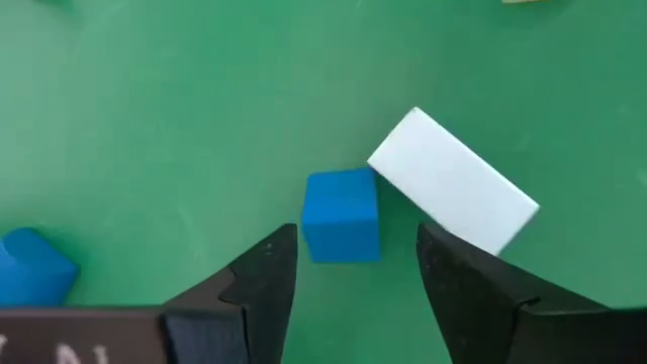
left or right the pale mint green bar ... right
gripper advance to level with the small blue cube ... 0.4 inches
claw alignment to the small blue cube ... left by 0.2 inches / up by 0.2 inches
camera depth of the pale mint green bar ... 5.1 inches
